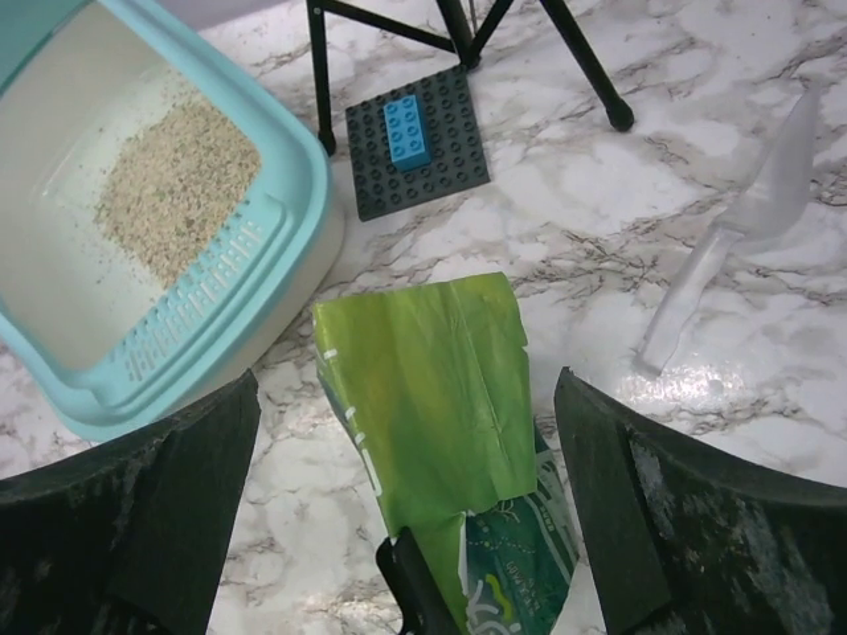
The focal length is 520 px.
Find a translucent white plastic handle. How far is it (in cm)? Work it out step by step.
Position in the image: (704, 263)
Endpoints: (670, 287), (698, 304)
Apparent size = sqrt((698 - 670)^2 + (304 - 287)^2) = 33 px
Real size ≈ 2.4 cm
Depth = focal length * real size / apparent size = 520 * 2.4 / 33 = 37.8 cm
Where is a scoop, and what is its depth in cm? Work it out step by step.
Position in the image: (765, 211)
Endpoints: (716, 217), (762, 250)
Apparent size = sqrt((762 - 716)^2 + (250 - 217)^2) = 57 px
Real size ≈ 4.1 cm
Depth = focal length * real size / apparent size = 520 * 4.1 / 57 = 37.4 cm
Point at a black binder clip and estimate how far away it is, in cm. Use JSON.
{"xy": [401, 562], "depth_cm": 22.5}
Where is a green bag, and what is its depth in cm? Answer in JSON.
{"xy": [425, 367], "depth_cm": 26.2}
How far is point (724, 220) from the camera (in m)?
0.40
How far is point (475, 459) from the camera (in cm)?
26.5
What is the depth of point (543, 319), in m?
0.42
